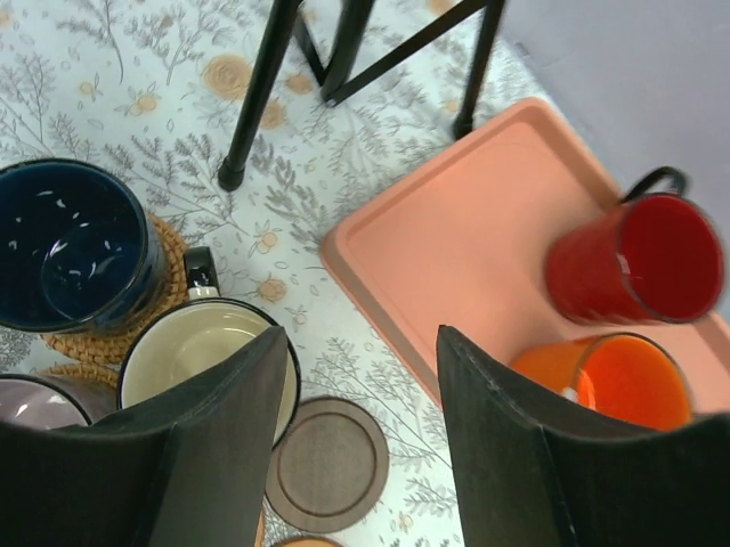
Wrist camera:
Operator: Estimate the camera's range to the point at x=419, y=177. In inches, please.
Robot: 13.2
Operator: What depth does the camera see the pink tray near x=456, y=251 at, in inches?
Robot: 13.9
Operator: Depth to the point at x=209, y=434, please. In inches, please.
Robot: 3.0
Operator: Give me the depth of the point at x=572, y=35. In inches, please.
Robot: 15.1
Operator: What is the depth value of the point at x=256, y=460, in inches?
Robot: 4.2
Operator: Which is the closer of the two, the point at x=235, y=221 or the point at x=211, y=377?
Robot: point at x=211, y=377
